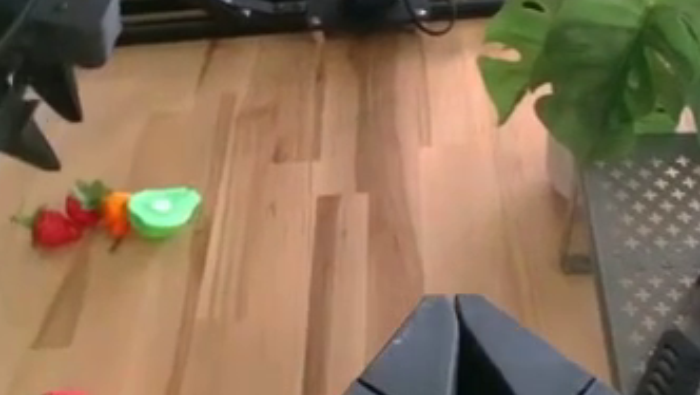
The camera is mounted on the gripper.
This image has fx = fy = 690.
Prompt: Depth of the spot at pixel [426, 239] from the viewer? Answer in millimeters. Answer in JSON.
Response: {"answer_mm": 543}

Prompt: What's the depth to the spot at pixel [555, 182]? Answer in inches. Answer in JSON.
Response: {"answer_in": 21.4}

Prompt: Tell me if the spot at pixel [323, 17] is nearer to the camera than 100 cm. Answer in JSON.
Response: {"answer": true}

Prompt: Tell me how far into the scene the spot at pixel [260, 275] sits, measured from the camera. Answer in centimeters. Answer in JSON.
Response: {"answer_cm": 54.4}

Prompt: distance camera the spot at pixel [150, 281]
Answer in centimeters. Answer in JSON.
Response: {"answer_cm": 55.5}

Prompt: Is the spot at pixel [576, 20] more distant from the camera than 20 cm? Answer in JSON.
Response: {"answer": true}

